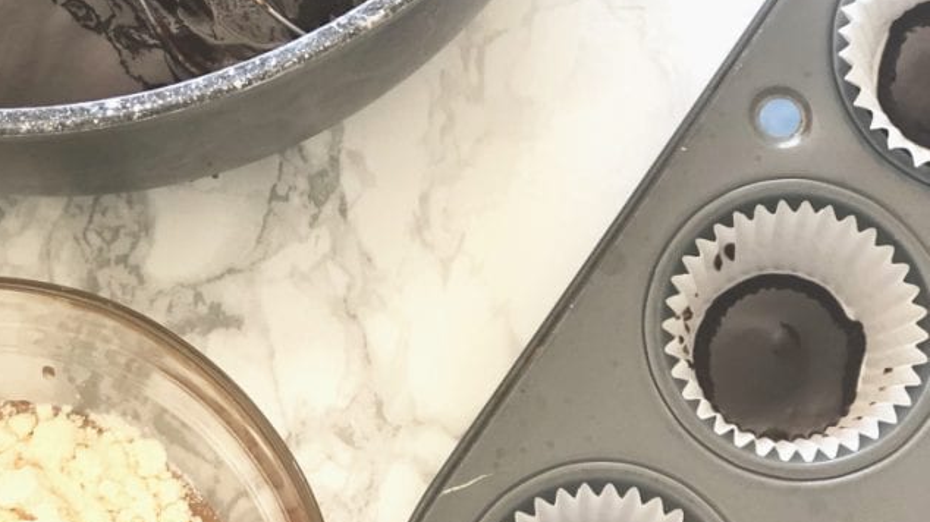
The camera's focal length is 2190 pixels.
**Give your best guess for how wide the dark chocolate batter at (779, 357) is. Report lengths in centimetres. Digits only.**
4.5

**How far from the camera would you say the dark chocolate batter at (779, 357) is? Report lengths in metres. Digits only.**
0.582

